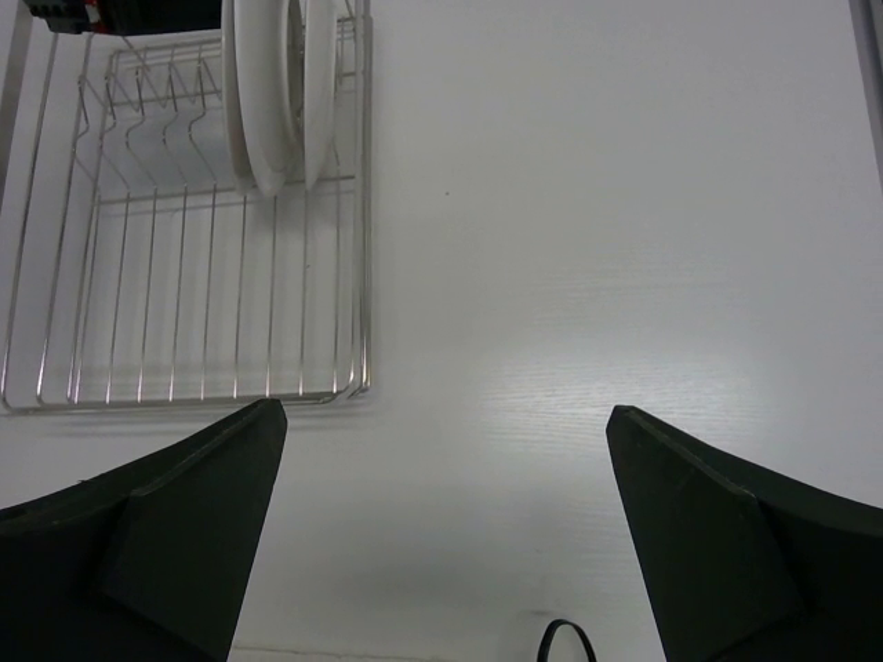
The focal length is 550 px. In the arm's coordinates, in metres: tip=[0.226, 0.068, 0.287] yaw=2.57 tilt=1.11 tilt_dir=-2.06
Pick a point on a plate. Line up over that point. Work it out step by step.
Plate: pixel (268, 24)
Going straight down, the gripper lands at: (507, 454)
Error right in the picture ≈ -0.133 m
Error up in the picture ≈ 0.268 m
Picture right, in the arm's axes = (cos(yaw), sin(yaw)) = (cos(2.57), sin(2.57)) = (-0.841, 0.541)
Picture up, in the arm's axes = (-sin(yaw), cos(yaw)) = (-0.541, -0.841)
Move = error right * picture right + error up * picture up = -0.133 * (-0.841, 0.541) + 0.268 * (-0.541, -0.841) = (-0.033, -0.297) m
New position = tip + move = (0.226, 0.068) + (-0.033, -0.297) = (0.193, -0.229) m
Distance to move = sqrt((-0.033)^2 + (-0.297)^2) = 0.299 m
Lined up already (within 0.02 m)? 0.299 >= 0.02, so no
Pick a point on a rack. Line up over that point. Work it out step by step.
Rack: pixel (167, 288)
Going straight down, the gripper lands at: (507, 454)
Error right in the picture ≈ -0.309 m
Error up in the picture ≈ 0.155 m
Picture right, in the arm's axes = (cos(yaw), sin(yaw)) = (cos(2.57), sin(2.57)) = (-0.841, 0.541)
Picture up, in the arm's axes = (-sin(yaw), cos(yaw)) = (-0.541, -0.841)
Move = error right * picture right + error up * picture up = -0.309 * (-0.841, 0.541) + 0.155 * (-0.541, -0.841) = (0.176, -0.298) m
New position = tip + move = (0.226, 0.068) + (0.176, -0.298) = (0.402, -0.230) m
Distance to move = sqrt(0.176^2 + (-0.298)^2) = 0.346 m
Lined up already (within 0.02 m)? 0.346 >= 0.02, so no
